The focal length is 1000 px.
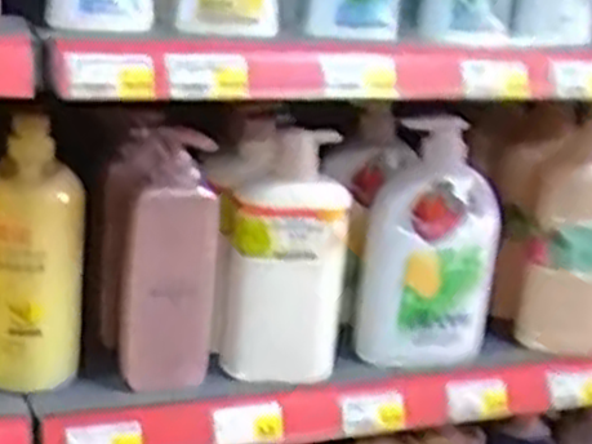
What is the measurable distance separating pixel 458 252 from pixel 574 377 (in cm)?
19.1

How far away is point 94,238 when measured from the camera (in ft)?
2.919

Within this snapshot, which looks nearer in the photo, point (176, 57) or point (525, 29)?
point (176, 57)

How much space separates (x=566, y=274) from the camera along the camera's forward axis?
1054mm

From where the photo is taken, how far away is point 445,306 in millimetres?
971

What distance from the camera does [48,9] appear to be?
720 mm

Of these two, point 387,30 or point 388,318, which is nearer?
point 387,30

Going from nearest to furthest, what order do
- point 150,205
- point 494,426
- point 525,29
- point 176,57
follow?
point 176,57
point 150,205
point 525,29
point 494,426

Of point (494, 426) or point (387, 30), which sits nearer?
point (387, 30)

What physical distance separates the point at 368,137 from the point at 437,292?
195 millimetres

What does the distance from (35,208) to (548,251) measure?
54.3 centimetres

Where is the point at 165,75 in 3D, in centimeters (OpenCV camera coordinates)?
(-9.7, -10.9, 74.4)

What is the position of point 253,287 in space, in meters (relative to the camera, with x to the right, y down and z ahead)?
(-0.038, 0.058, 0.888)

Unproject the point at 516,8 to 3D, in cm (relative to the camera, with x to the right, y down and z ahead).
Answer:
(21.3, -20.7, 98.7)

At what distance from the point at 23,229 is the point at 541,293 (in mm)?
572

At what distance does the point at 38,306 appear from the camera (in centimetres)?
79.5

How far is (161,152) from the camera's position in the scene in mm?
861

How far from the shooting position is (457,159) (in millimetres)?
978

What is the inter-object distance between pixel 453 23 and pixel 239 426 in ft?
1.313

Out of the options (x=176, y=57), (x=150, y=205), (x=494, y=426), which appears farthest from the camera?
(x=494, y=426)

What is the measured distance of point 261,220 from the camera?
0.873m

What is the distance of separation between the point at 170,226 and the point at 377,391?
24.7 centimetres

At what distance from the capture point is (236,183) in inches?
35.30
